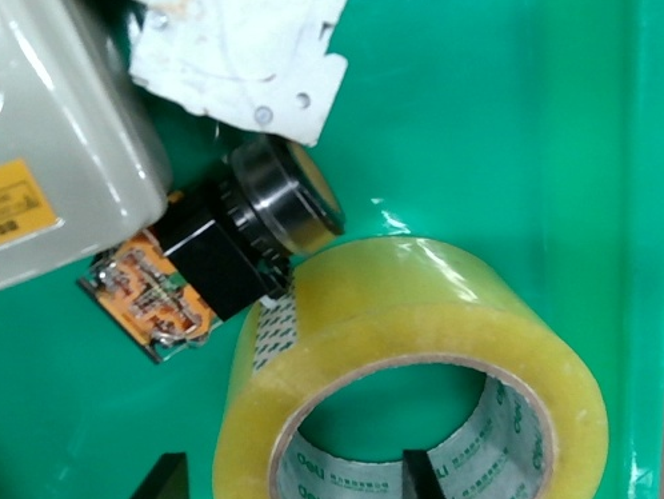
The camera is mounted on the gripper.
Q1. What's the as-the-crow-flies distance from pixel <610, 80> to the black round component seen at <231, 239> (centimetres)? A rough figure will do.
A1. roughly 11 cm

Q2. Locate the tape with one point.
A2. <431, 306>

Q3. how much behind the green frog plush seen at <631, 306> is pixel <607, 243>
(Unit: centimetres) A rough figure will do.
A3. not in frame

Q4. Is pixel <48, 339> more than 30 cm from where the picture was taken? (yes/no)
A4. no

Q5. Need depth of pixel <583, 231> from the camera. (Unit: centimetres) A rough figure will do.
A5. roughly 16 cm

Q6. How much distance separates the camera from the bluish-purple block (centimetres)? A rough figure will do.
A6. not visible

Q7. Range to the green tray seen at <564, 152> (centimetres)? A rough figure will do.
A7. roughly 16 cm

